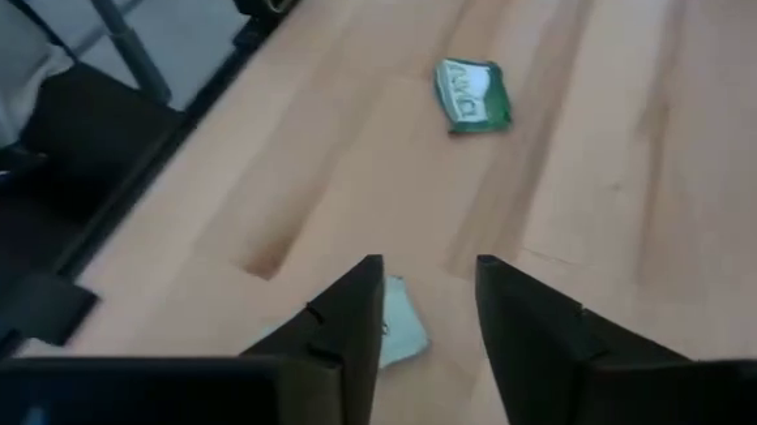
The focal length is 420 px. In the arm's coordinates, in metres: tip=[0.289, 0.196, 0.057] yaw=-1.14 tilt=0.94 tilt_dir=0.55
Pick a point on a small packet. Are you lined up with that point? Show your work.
Small packet: pixel (470, 90)
Where the gripper would land if lowered vertically: (439, 337)
Error right in the picture ~ 0.025 m
Error up in the picture ~ 0.121 m
Picture right, in the arm's axes = (cos(yaw), sin(yaw)) = (cos(-1.14), sin(-1.14)) = (0.418, -0.909)
Picture up, in the arm's axes = (-sin(yaw), cos(yaw)) = (0.909, 0.418)
Move = error right * picture right + error up * picture up = 0.025 * (0.418, -0.909) + 0.121 * (0.909, 0.418) = (0.120, 0.028) m
Target = tip + move = (0.289, 0.196) + (0.120, 0.028) = (0.409, 0.224) m
Length of the move = sqrt(0.120**2 + 0.028**2) = 0.123 m
Lined up (within 0.02 m)? 0.123 >= 0.02, so no
